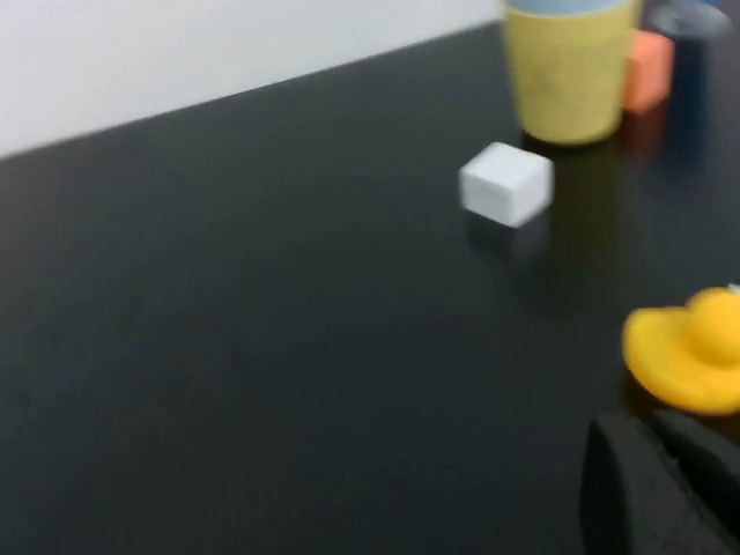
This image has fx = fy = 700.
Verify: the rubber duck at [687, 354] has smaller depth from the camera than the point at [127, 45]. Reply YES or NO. YES
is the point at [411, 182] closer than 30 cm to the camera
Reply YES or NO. NO
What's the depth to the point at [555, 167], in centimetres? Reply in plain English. The point at [555, 167] is at a depth of 43 cm.
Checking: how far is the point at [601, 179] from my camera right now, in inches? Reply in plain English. The estimated depth of the point at [601, 179] from the camera is 16 in.
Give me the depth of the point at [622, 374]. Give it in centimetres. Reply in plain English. The distance between the lens and the point at [622, 374] is 29 cm.
